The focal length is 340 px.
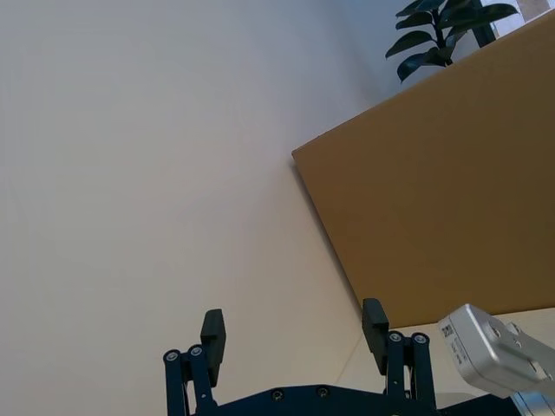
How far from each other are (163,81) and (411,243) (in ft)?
2.029

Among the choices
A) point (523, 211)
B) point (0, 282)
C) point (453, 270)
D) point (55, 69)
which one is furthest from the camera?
point (453, 270)

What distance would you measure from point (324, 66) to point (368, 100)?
15.71 inches

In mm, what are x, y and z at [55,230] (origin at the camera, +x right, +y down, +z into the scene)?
(-275, 34, 416)

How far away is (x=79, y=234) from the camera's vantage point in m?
0.436

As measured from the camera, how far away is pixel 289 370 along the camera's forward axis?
2.113 ft

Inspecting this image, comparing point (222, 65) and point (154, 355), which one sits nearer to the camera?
point (154, 355)

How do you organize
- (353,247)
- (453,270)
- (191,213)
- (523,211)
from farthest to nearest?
(353,247)
(453,270)
(523,211)
(191,213)

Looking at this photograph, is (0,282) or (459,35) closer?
(0,282)

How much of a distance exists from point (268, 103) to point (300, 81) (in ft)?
0.792

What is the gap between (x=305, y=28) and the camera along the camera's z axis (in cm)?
122.1

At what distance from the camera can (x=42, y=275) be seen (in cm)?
39.3

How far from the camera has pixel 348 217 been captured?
82.9 centimetres

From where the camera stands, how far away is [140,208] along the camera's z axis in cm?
51.4

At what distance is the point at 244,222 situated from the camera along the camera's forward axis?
0.678m

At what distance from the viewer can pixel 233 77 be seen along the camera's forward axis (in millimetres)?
782

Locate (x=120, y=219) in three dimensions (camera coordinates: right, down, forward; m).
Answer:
(-0.226, 0.024, 0.485)

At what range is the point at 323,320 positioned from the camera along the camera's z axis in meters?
0.764

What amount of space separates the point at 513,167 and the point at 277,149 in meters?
0.501

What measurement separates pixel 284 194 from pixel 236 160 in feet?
0.514

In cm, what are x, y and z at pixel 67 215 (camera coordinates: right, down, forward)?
(-27.0, 1.6, 43.1)

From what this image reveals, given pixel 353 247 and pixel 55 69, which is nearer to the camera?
pixel 55 69

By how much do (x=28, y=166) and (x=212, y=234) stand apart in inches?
11.30
